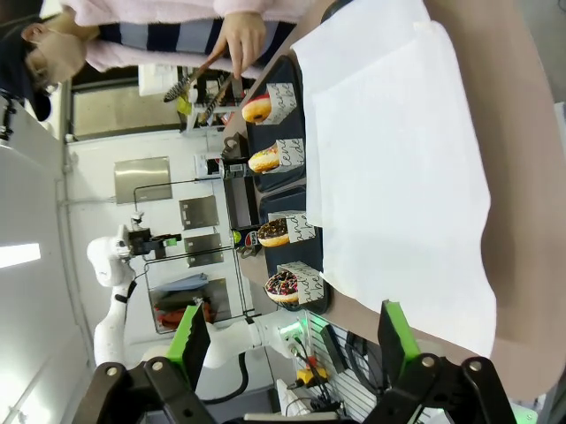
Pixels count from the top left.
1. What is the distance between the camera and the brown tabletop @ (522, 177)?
The brown tabletop @ (522, 177) sits about 23.4 cm away.
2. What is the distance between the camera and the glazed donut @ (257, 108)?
The glazed donut @ (257, 108) sits about 60.9 cm away.
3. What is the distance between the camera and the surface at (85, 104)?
The surface at (85, 104) sits about 281.9 cm away.
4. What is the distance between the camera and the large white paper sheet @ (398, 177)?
The large white paper sheet @ (398, 177) sits about 36.3 cm away.
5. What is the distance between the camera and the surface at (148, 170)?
The surface at (148, 170) sits about 304.2 cm away.
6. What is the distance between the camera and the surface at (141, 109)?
The surface at (141, 109) sits about 299.6 cm away.
